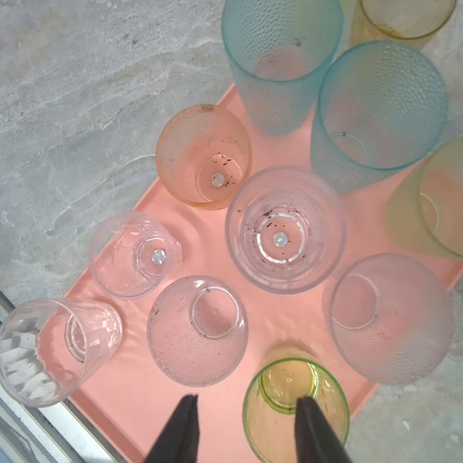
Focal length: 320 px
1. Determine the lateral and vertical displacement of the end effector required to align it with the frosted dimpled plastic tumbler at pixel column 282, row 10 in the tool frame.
right 2.6 cm, up 11.2 cm
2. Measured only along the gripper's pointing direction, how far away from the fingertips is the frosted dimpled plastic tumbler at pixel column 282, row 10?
19.0 cm
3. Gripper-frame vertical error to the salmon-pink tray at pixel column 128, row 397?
down 18.5 cm
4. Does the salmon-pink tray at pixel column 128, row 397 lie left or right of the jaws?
left
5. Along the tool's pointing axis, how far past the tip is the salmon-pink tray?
14.8 cm
